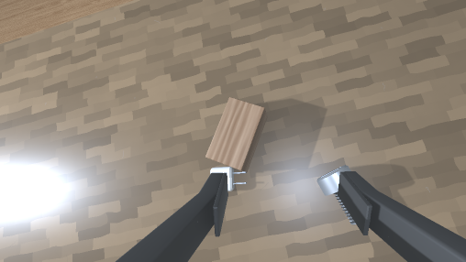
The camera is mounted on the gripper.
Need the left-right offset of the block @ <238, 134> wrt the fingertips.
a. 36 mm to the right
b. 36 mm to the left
b.
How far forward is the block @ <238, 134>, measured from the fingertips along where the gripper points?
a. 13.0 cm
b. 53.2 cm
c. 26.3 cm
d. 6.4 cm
a.
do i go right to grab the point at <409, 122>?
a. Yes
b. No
a.
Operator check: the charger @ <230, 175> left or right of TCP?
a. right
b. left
b.
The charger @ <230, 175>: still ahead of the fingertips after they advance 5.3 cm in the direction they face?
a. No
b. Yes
b.
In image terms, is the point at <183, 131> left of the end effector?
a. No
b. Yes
b.
